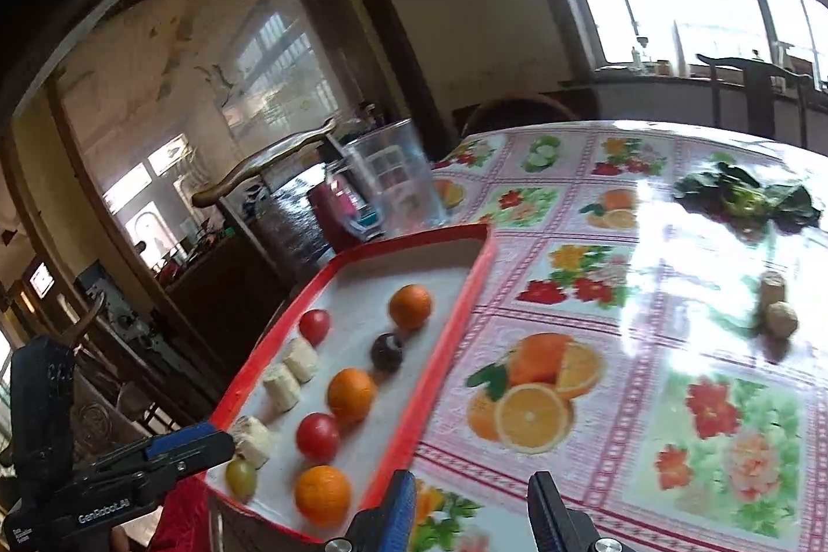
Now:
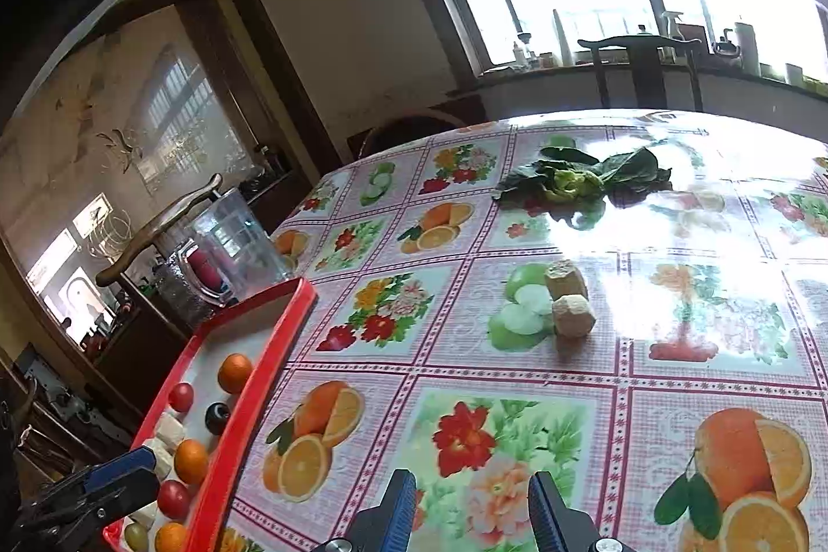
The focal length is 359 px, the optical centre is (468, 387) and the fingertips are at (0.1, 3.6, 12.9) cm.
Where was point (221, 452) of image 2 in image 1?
[413, 387]
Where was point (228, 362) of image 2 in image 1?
[405, 293]
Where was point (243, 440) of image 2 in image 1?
[441, 377]
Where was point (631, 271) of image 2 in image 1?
[809, 293]
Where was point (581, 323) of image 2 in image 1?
[791, 327]
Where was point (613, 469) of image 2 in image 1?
[821, 448]
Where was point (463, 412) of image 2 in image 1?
[708, 383]
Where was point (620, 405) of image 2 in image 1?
[820, 399]
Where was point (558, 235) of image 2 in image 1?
[737, 245]
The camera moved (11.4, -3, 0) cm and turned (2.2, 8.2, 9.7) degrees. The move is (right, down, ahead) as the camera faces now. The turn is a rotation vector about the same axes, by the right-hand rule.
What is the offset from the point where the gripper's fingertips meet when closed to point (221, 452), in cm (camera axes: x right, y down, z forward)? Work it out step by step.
Same point in image 1: (413, 387)
Lens distortion: too large to triangulate
Depth ~ 19.8 cm
Right of the camera ~ -16.7 cm
Down from the camera ~ 4.4 cm
Offset = (right, down, depth) - fingertips = (-16.7, 4.4, 19.8) - (0.1, 3.6, 12.9) = (-16.8, 0.8, 6.9) cm
Between the fingers? no
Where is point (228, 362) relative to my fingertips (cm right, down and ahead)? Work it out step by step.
Same point in image 1: (405, 293)
Lens distortion: too large to triangulate
Depth ~ 26.2 cm
Right of the camera ~ -21.0 cm
Down from the camera ~ -2.2 cm
Offset = (right, down, depth) - fingertips = (-21.0, -2.2, 26.2) - (0.1, 3.6, 12.9) = (-21.1, -5.8, 13.3) cm
Between the fingers? no
